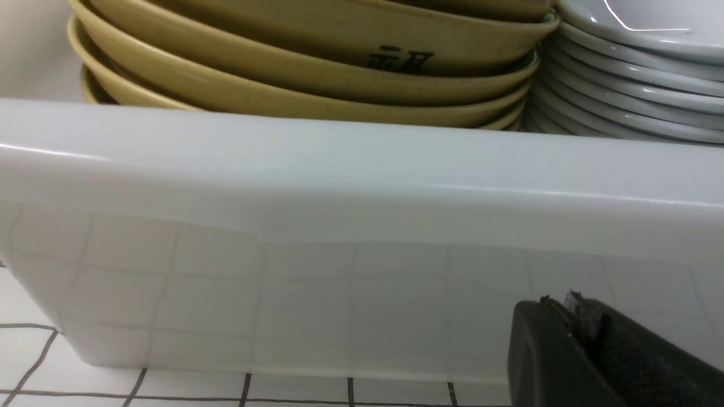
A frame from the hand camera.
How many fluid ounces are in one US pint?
One US pint is 16 US fluid ounces.

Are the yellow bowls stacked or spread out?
Stacked inside one another

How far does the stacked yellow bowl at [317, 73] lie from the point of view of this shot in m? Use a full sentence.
The camera is separated from the stacked yellow bowl at [317, 73] by 0.161 meters.

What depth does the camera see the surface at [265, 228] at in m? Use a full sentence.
The surface at [265, 228] has a depth from the camera of 0.126 meters.

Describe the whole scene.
A glossy white container fills most of the view, standing on a white surface marked with a grid of dark lines. Behind its rim are nested yellow bowls, one with a dark written character on it, and a pile of white dishes to their right. A dark gripper part reaches in from the bottom right corner.

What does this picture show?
It shows a white plastic bin holding stacks of yellow bowls and white dishes, with part of a dark gripper at the lower right.

